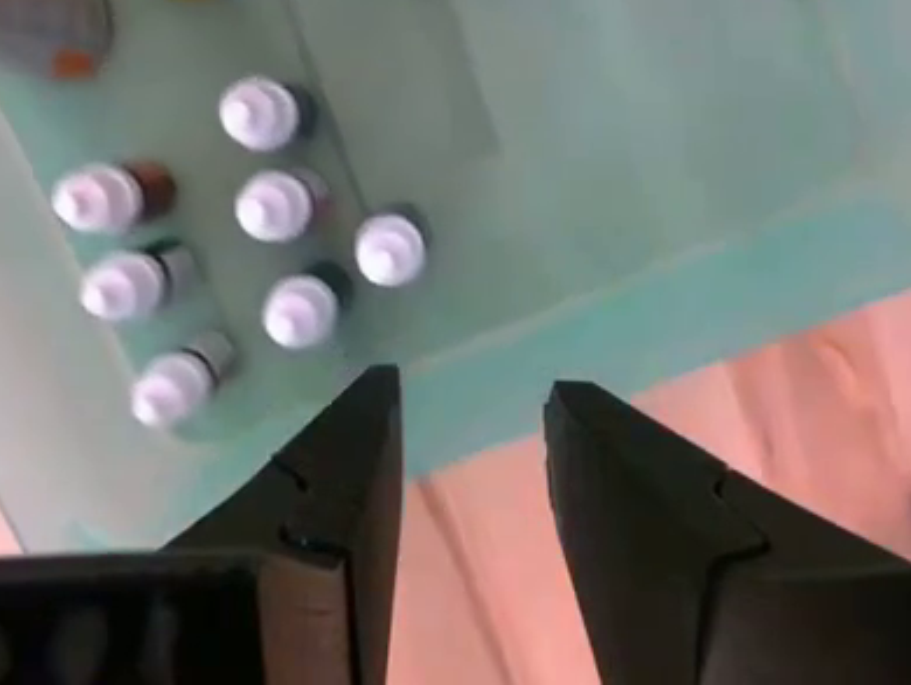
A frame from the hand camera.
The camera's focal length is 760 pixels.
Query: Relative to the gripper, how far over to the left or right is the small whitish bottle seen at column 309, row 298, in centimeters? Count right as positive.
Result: -3.8
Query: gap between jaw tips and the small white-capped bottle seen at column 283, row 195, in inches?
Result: 4.0
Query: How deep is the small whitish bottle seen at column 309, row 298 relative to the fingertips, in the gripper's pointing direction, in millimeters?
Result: 90
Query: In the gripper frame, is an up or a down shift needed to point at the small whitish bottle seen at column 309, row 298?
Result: down
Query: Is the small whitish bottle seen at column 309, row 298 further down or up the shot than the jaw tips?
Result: up
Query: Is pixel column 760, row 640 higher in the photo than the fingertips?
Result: no
